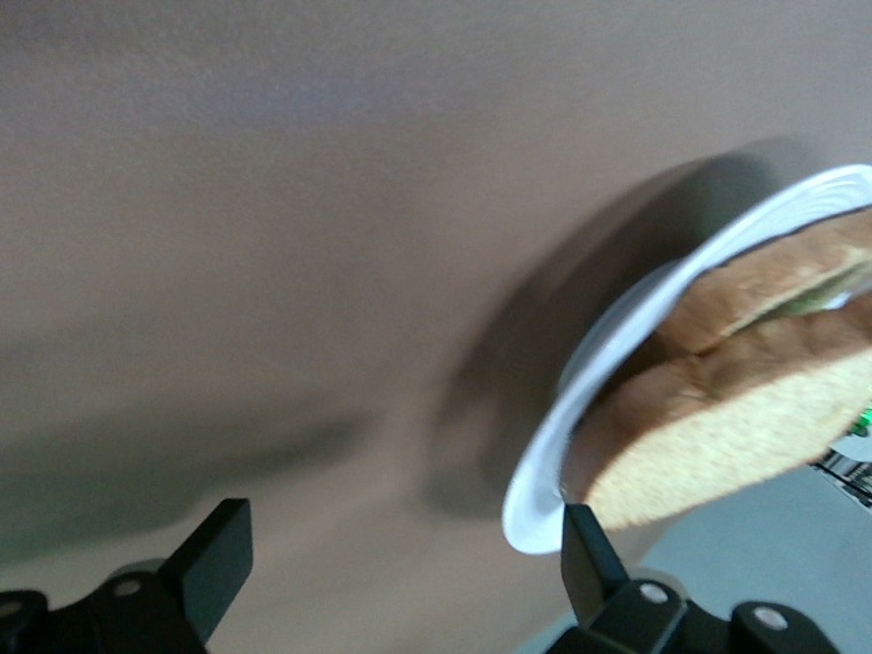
(1) How should the TCP move, along its own three axes, to reach the plate seen at x=566, y=431, in mm?
Solution: right 57 millimetres / up 23 millimetres / forward 35 millimetres
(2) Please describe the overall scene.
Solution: A sandwich made with sliced bread and a green filling rests on a white dish at the right side of the view, above a plain, pale brownish surface. Black gripper fingers extend into the view from the bottom, and soft shadows fall across the surface. A pale blue-grey area and a partly visible dark, wire-like object appear at the lower right.
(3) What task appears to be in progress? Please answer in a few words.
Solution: Handling a plated sandwich
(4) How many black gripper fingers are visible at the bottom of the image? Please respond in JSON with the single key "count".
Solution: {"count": 2}
